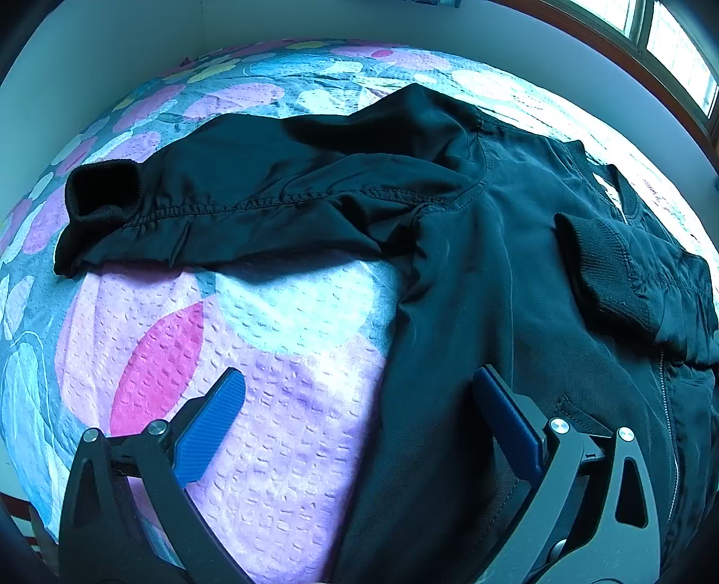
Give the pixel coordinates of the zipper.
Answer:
(665, 404)

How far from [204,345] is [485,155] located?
0.249m

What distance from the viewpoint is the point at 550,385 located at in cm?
10.6

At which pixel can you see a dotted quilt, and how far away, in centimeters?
(278,404), 10.8 centimeters

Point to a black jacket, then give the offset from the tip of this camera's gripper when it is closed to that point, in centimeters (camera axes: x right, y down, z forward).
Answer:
[516,269], offset (9.1, -4.8, 1.0)

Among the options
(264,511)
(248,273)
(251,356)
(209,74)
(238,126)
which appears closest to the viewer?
(264,511)

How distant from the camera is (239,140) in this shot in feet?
0.629

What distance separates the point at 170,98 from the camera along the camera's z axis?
30.4 centimetres

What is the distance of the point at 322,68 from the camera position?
0.331 meters

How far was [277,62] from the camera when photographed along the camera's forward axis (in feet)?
1.176

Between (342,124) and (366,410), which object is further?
(342,124)

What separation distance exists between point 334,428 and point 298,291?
69 mm

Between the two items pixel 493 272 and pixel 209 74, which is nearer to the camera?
pixel 493 272

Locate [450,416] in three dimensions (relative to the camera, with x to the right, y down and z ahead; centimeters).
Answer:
(3.7, 5.1, 10.0)

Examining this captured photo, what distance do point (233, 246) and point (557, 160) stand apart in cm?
32.4

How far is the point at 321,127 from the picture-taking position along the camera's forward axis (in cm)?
20.8

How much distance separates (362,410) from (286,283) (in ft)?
0.239

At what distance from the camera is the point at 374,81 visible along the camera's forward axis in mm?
305

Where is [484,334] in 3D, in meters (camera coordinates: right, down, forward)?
(0.057, 0.020, 0.117)

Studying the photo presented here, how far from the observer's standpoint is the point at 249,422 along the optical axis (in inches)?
4.00
